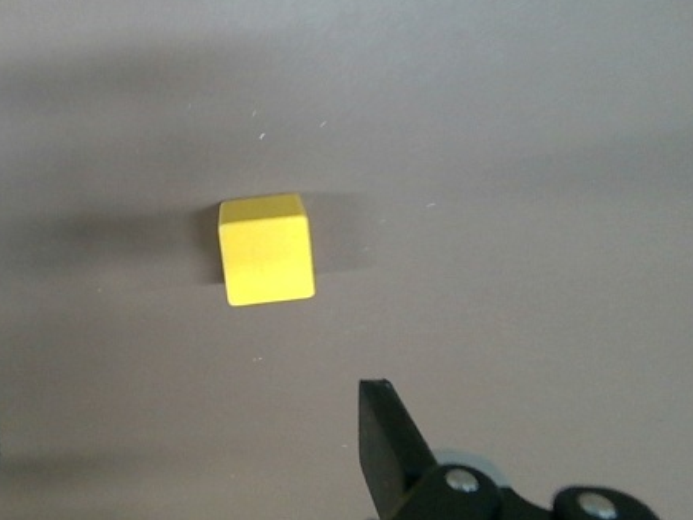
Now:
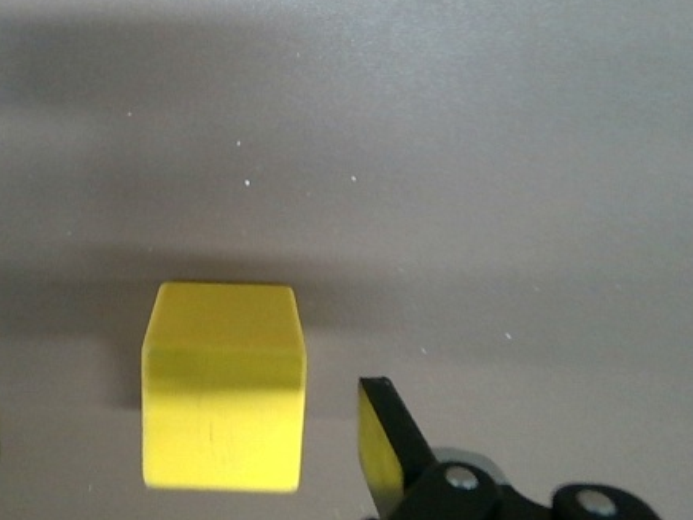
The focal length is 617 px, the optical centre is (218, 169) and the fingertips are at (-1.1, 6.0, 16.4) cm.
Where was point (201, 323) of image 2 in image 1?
[248, 216]
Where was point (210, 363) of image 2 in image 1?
[256, 231]
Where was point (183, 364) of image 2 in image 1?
[242, 236]
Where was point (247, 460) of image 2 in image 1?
[284, 281]
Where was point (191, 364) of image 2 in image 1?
[246, 233]
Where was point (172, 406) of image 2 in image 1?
[239, 259]
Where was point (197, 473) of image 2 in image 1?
[258, 294]
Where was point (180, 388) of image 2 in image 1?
[242, 249]
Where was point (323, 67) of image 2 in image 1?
[300, 57]
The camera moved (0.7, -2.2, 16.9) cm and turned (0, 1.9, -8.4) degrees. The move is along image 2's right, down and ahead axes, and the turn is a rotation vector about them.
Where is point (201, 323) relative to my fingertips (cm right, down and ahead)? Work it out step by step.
In image 1: (248, 216)
Lens distortion: small
Corrected for the turn = (248, 216) rotated by (0, -1.9, 8.4) degrees = (220, 218)
Shift in y = 218 - 323 = -105 px
Pixels from centre = 218 - 169 = 49 px
Depth = (focal length * move down - pixels from centre * move ahead) / shift = (617 * (-2.2) - 49 * 16.9) / (-105) = (-1357.4 - 828.1) / (-105) = -2185.5 / (-105) = 20.8 cm
Right of the camera = (x - centre x) * depth / focal length = (201 - 218) * 20.8 / 617 = -0.6 cm
Down from the camera = (y - centre y) * depth / focal length = (323 - 169) * 20.8 / 617 = 5.2 cm
Offset = (right, down, depth) - fingertips = (-0.6, 5.2, 20.8) - (-1.1, 6.0, 16.4) = (0.5, -0.8, 4.4) cm
Would closing now pinch that exact spot? no
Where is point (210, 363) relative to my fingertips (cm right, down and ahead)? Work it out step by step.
In image 1: (256, 231)
Lens distortion: small
Corrected for the turn = (256, 231) rotated by (0, -1.9, 8.4) degrees = (226, 234)
Shift in y = 234 - 363 = -129 px
Pixels from centre = 234 - 169 = 65 px
Depth = (focal length * move down - pixels from centre * move ahead) / shift = (617 * (-2.2) - 65 * 16.9) / (-129) = (-1357.4 - 1098.5) / (-129) = -2455.9 / (-129) = 19.0 cm
Right of the camera = (x - centre x) * depth / focal length = (210 - 218) * 19.0 / 617 = -0.2 cm
Down from the camera = (y - centre y) * depth / focal length = (363 - 169) * 19.0 / 617 = 6.0 cm
Offset = (right, down, depth) - fingertips = (-0.2, 6.0, 19.0) - (-1.1, 6.0, 16.4) = (0.9, 0.0, 2.6) cm
Would closing now pinch that exact spot? no
